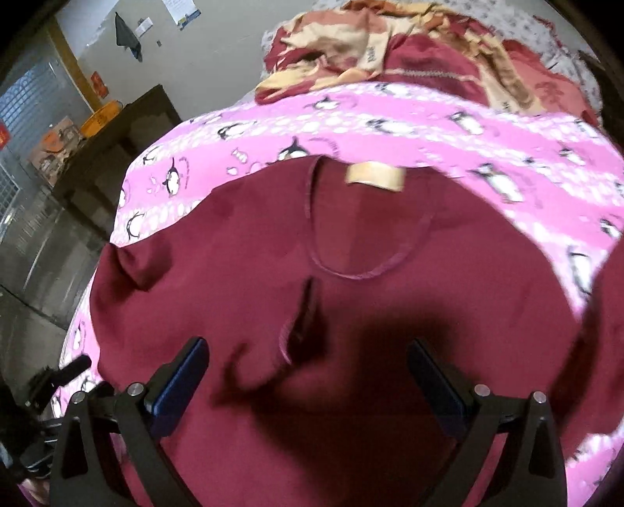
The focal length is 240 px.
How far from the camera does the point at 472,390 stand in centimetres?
6.3

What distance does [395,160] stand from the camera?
0.174 m

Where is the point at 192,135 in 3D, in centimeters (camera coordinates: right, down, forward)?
(-17.2, -19.9, 28.8)

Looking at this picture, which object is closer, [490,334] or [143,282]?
[490,334]

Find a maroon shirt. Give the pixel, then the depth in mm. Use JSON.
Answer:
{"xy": [242, 234], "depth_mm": 220}

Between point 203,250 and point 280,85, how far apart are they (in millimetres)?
335

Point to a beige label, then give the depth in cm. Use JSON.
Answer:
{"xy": [375, 176], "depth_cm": 16.5}

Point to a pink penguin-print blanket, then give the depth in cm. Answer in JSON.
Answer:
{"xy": [449, 129], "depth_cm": 21.1}

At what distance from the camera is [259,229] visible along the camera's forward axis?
0.212 m

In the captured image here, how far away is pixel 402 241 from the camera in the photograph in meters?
0.158

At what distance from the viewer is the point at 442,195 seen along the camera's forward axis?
148mm

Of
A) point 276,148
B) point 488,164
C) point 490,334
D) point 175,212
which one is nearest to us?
point 490,334

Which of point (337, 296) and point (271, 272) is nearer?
point (337, 296)

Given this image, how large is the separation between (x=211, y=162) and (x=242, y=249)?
13.0 centimetres

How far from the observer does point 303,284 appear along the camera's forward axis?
17.0cm

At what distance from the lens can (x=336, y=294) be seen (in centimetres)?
16.2

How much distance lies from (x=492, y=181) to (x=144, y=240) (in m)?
0.383

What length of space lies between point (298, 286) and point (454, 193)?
0.440ft

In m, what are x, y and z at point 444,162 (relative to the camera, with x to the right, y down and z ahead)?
(0.114, -0.089, 0.163)

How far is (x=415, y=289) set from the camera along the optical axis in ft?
0.487
